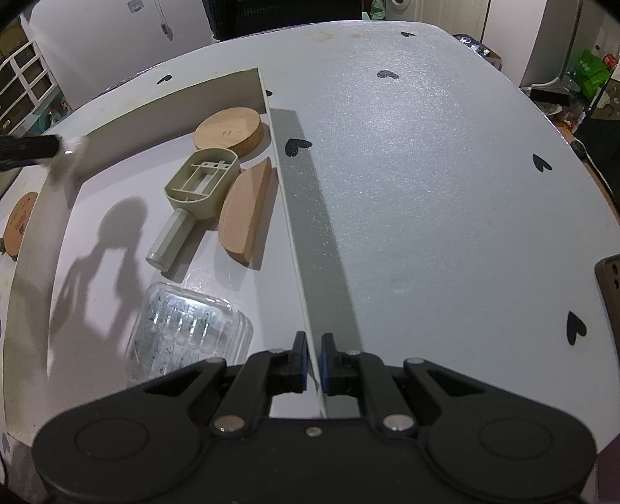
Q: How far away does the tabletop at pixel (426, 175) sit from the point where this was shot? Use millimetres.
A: 218
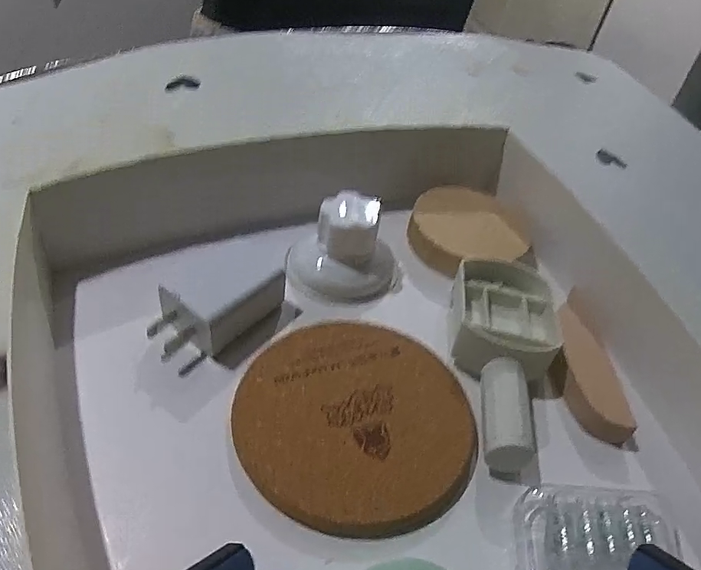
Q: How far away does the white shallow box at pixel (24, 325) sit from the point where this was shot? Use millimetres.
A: 199
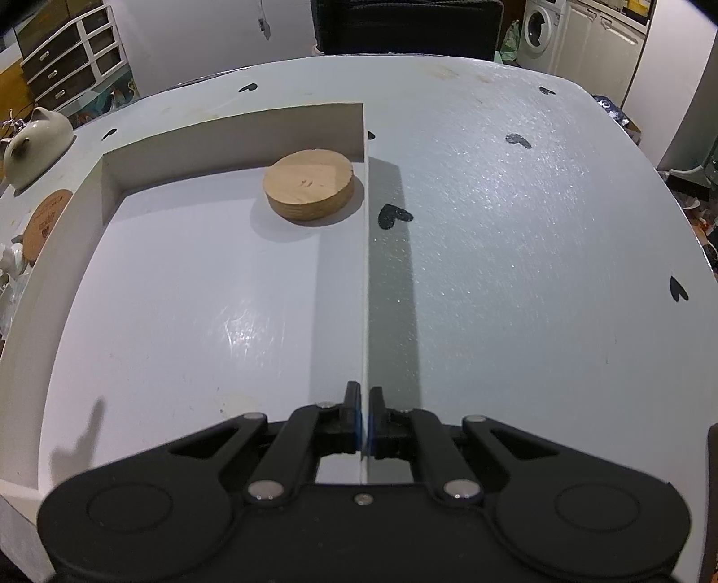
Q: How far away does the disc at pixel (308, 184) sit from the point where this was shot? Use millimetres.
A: 223
